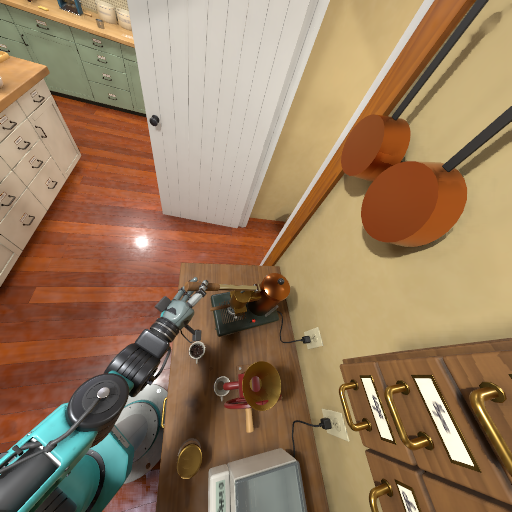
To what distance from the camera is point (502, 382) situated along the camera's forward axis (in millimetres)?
183

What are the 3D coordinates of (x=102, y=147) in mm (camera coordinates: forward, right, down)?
(2454, -2012, -1422)

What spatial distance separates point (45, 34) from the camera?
7.233ft

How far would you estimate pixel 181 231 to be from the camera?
2126 millimetres

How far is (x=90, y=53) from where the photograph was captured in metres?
2.369

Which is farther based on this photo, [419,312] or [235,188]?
[235,188]

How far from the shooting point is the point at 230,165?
1668 millimetres

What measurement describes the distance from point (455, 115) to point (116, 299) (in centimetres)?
210.1

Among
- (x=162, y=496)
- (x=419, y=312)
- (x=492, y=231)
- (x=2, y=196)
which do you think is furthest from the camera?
(x=2, y=196)

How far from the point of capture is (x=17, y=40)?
7.277 ft

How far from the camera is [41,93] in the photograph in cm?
159.6

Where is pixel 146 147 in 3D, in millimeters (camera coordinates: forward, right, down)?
(2697, -1577, -1563)

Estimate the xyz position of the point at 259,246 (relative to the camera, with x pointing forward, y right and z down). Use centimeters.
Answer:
(233.6, 4.4, -11.9)

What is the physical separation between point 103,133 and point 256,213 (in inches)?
94.71

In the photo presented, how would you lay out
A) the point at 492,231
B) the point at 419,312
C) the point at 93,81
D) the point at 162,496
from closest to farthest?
the point at 492,231, the point at 419,312, the point at 162,496, the point at 93,81

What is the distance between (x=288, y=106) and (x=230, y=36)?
1.667ft

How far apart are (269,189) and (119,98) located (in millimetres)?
2741

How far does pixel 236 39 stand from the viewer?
104.4cm

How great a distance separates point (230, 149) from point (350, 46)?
1033 mm

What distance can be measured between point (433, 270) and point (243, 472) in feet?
2.463

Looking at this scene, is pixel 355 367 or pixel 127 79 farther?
pixel 127 79

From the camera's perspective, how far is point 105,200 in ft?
6.747

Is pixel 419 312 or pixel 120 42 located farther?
pixel 120 42
